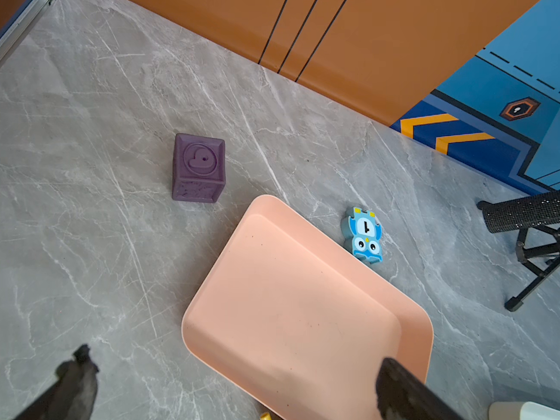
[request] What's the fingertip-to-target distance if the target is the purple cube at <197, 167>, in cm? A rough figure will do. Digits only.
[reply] 24
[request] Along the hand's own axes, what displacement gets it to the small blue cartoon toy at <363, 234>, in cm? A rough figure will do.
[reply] 17 to the right, then 12 down, then 28 forward
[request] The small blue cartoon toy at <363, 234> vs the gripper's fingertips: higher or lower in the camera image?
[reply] higher
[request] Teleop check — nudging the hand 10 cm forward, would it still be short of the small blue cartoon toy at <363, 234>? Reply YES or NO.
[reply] YES
